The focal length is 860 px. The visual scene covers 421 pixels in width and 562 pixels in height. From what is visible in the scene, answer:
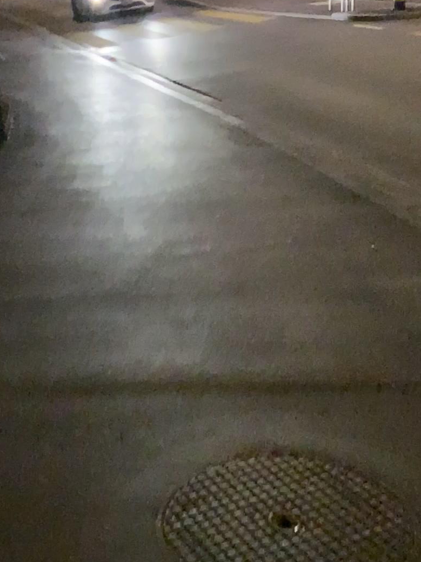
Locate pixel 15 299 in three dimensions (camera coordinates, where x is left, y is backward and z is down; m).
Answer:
(0.92, -4.01, 0.09)

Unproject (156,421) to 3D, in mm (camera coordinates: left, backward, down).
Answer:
(181, -2894, 478)

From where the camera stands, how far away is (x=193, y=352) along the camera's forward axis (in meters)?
3.41

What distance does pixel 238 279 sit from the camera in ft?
13.7

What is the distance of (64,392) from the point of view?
3.10 meters

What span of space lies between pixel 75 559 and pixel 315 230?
118 inches

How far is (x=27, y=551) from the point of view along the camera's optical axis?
7.39 feet

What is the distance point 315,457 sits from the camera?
8.77 ft

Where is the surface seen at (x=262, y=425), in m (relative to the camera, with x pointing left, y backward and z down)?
(-0.18, -2.86, 0.48)

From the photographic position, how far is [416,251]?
4537 millimetres

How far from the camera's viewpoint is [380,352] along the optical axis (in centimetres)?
338

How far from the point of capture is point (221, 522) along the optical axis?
2.36 metres

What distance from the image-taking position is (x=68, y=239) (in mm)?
4850
